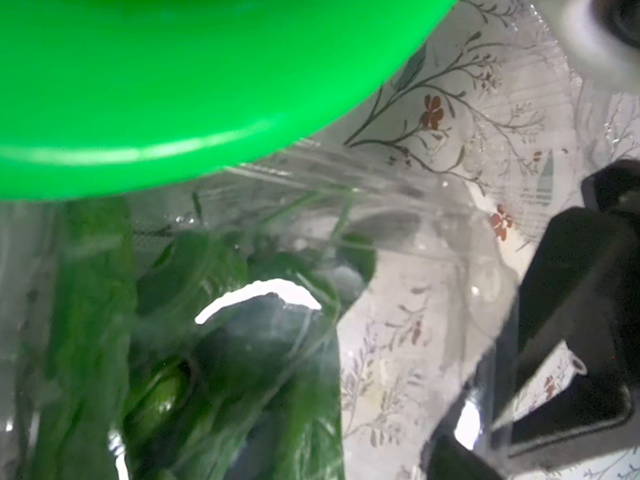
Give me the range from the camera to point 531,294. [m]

It's roughly 0.164m from the lens.

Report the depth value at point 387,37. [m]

Maybe 0.058m.

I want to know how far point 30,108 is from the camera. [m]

0.031m or so.

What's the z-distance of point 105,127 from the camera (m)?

0.035m from the camera.

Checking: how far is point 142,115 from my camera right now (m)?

Roughly 0.037m from the viewpoint.

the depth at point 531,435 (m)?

Looks like 0.164m.

